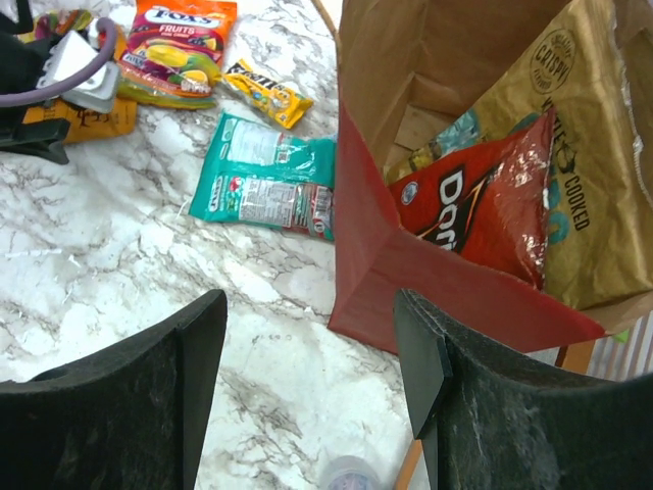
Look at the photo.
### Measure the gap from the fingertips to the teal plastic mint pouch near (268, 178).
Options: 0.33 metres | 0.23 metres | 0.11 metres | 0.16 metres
0.33 metres

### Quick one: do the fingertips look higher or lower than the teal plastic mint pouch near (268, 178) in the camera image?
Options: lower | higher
lower

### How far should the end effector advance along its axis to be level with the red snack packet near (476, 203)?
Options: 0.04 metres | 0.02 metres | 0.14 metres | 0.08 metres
0.14 metres

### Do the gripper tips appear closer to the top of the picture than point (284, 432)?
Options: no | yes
yes

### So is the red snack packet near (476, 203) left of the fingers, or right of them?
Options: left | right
right

